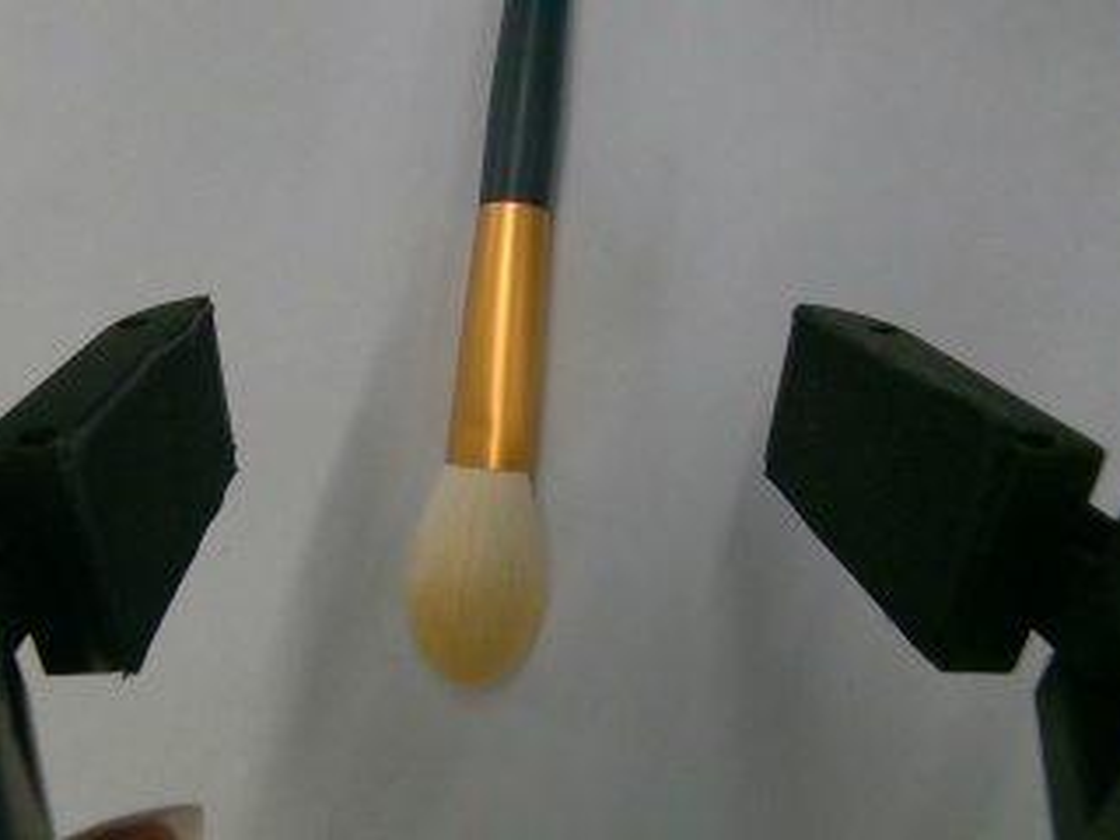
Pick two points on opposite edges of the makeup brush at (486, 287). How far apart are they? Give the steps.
Actual size ≈ 10.8 cm
Edges: (472, 681), (494, 69)
Size in the image = √((494 − 472)² + (681 − 69)²) = 612 px
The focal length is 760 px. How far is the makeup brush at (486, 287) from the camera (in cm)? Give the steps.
Depth = focal length × actual size ÷ size in the image = 760 × 10.8 ÷ 612 = 13.4 cm
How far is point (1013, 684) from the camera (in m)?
0.133
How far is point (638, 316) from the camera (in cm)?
14.1
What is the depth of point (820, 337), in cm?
9.7
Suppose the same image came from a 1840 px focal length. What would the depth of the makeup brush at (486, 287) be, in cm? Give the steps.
Depth = focal length × actual size ÷ size in the image = 1840 × 10.8 ÷ 612 = 32.5 cm
